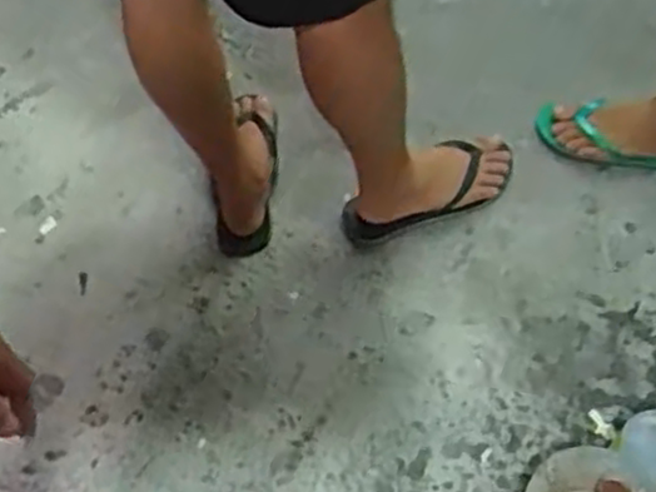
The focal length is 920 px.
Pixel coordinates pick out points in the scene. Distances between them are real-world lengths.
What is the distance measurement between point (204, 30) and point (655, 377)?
2.442 feet

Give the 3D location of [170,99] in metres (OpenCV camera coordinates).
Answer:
(-0.195, -0.182, 1.135)

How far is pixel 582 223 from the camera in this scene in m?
1.341

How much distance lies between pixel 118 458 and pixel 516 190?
68.4cm

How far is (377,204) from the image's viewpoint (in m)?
1.321

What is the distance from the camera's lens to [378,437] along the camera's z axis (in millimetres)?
1231

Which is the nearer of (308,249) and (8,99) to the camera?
(308,249)

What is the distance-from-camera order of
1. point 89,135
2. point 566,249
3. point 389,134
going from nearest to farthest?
point 389,134
point 566,249
point 89,135

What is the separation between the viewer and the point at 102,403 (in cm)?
128.5

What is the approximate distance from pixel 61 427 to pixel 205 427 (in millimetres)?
201

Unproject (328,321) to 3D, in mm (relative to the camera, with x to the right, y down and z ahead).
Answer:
(1, 108, 1328)

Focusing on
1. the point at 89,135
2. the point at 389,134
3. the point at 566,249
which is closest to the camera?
the point at 389,134

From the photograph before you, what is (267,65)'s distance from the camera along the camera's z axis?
1508mm

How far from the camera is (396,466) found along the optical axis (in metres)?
1.227

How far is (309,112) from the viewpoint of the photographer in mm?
1500

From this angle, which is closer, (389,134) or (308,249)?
(389,134)

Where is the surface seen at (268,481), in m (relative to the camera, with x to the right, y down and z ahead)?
(-0.078, 0.310, 1.218)

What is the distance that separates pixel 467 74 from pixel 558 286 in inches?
18.58

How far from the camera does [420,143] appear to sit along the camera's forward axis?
1356 mm

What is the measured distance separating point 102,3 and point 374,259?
661 mm

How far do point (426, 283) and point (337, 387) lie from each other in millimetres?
198

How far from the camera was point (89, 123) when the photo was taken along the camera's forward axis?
1.494 m

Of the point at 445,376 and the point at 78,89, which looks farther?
the point at 78,89
